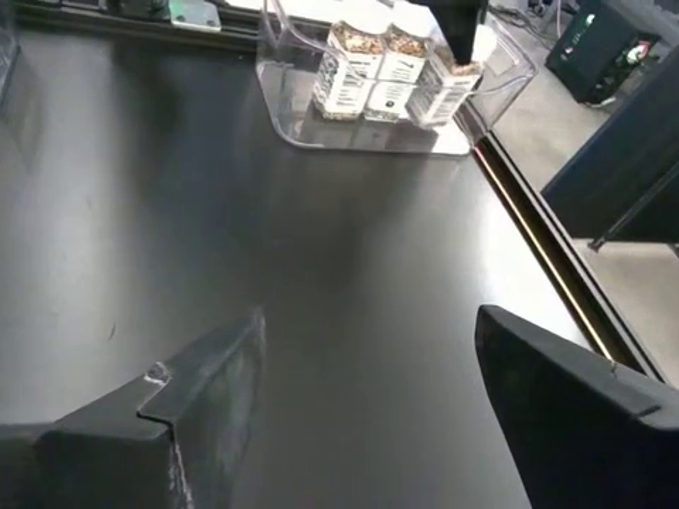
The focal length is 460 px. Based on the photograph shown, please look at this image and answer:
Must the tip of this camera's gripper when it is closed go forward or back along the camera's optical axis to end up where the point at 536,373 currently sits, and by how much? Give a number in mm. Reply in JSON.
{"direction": "back", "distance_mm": 29}

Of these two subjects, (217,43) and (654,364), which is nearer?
(654,364)

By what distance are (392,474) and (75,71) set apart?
0.42 m

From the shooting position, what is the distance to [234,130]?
1.380 ft

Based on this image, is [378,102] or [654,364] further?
[378,102]

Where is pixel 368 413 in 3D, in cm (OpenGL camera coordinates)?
(1.8, -10.0, -29.0)

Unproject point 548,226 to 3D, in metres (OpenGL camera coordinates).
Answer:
(0.205, 0.027, -0.452)

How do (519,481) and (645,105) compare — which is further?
(645,105)

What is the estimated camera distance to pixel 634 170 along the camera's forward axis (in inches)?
60.72

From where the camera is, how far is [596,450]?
0.217ft

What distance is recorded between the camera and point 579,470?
70 millimetres

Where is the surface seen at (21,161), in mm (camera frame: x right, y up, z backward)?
(-229, 67, -327)

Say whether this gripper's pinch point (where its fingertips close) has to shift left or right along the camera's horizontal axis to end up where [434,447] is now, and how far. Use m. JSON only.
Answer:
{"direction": "right", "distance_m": 0.050}

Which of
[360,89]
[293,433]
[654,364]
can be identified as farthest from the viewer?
[360,89]

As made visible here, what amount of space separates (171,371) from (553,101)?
318.0 centimetres

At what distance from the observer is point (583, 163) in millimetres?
1444

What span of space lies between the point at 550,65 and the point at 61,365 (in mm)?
3525

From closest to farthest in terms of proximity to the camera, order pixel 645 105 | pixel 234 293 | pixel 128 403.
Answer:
pixel 128 403
pixel 234 293
pixel 645 105

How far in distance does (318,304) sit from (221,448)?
0.25 meters

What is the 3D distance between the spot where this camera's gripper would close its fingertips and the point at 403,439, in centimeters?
20.4

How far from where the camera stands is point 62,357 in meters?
0.25

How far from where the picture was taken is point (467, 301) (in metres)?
0.38

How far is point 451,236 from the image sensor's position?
0.42 meters

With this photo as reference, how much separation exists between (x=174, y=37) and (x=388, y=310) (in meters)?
0.36

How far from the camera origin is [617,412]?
0.06m

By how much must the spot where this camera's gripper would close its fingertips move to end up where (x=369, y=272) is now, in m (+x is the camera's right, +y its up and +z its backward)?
(0.014, 0.004, -0.255)

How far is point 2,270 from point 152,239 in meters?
0.09
